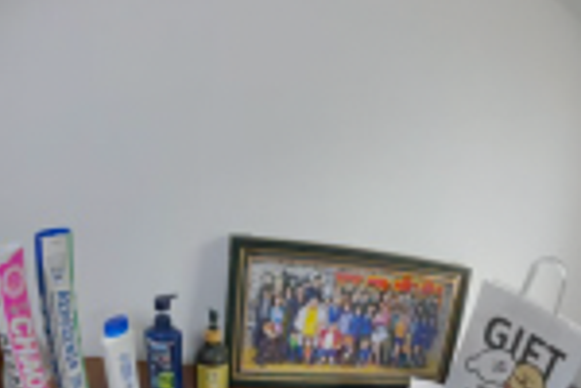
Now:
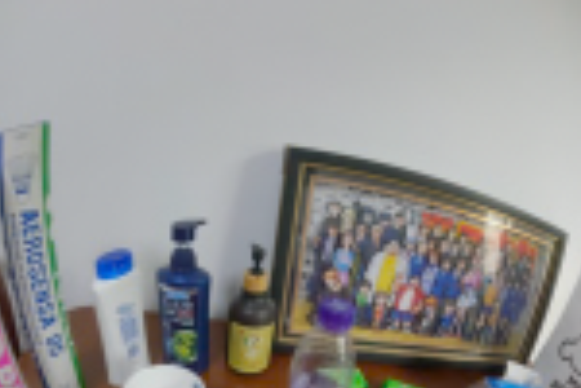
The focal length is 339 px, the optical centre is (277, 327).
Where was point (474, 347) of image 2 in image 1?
[391, 371]
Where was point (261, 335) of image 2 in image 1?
[219, 372]
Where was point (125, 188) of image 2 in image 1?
[115, 266]
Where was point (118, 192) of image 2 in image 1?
[109, 269]
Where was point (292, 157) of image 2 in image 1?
[234, 243]
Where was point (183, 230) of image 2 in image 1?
[162, 302]
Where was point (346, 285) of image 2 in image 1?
[281, 332]
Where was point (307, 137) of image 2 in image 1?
[248, 224]
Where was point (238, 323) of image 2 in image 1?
[202, 365]
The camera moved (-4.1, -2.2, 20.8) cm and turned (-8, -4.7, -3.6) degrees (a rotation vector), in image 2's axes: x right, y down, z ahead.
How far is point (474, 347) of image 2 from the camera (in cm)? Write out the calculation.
Same point in image 1: (391, 371)
Lens distortion: too large to triangulate
Depth by eye: about 61.3 cm
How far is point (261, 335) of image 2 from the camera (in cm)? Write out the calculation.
Same point in image 1: (219, 372)
Lens distortion: small
Corrected for the turn = (219, 372) rotated by (8, 4.7, 3.6) degrees = (246, 321)
Parallax in x = 246 - 261 = -15 px
Pixels from centre = 246 - 277 = -31 px
Depth = (focal length * move right - pixels from centre * move ahead) / parallax = (339 * (-4.1) - (-31) * 20.8) / (-15) = (-1389.9 - (-644.8)) / (-15) = -745.1 / (-15) = 49.7 cm
